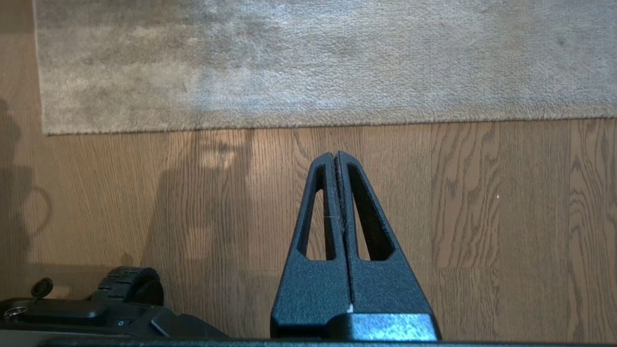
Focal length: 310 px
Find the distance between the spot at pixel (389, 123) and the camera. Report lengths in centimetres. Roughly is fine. Somewhere near 56 cm.
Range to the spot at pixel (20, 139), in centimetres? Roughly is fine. 60 cm from the camera.
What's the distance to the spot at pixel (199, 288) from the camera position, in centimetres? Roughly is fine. Maybe 60 cm.
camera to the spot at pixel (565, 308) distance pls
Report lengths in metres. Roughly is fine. Looks like 0.58 m.
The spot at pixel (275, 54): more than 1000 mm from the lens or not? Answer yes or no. No.
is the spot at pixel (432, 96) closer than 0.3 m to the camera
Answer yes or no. No.
